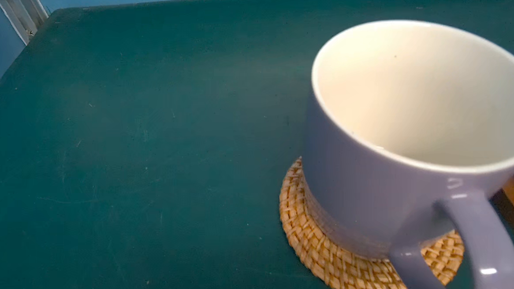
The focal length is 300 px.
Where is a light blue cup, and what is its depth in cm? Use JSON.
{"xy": [428, 114], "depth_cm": 15.7}
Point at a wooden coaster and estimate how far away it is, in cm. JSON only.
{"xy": [366, 279], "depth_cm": 15.5}
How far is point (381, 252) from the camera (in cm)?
13.5
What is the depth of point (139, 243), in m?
0.181
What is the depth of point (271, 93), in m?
0.255
